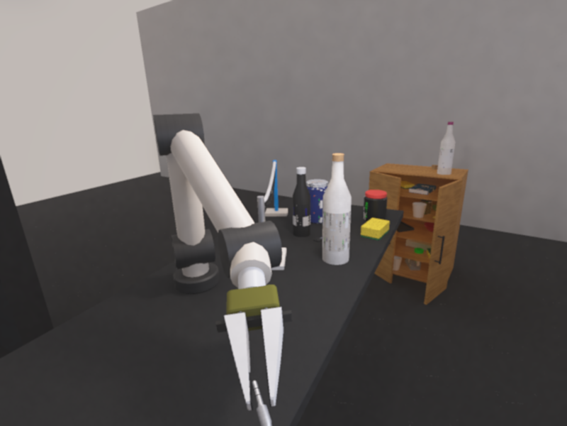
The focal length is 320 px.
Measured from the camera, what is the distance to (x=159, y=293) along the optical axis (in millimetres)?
782

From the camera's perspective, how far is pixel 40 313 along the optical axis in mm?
1506

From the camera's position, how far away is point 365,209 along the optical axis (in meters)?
1.205

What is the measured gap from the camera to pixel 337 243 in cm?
87.4

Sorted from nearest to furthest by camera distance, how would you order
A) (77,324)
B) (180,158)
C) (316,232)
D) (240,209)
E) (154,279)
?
(240,209) → (180,158) → (77,324) → (154,279) → (316,232)

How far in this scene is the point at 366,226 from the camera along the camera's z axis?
1.057m

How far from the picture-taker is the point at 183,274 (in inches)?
31.38

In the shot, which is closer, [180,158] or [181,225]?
[180,158]

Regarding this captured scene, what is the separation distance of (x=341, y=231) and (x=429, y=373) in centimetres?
95.0

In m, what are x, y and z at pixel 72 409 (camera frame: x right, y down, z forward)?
(-0.319, 0.297, 0.485)

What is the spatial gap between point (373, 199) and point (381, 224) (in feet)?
0.430

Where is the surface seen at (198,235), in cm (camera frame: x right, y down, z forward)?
(-20.0, 5.3, 75.6)

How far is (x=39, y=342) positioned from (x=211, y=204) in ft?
1.456

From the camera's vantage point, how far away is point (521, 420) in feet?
3.830

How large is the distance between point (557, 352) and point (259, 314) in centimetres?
173.8

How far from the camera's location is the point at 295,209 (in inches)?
41.88

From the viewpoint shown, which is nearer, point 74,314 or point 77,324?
point 77,324
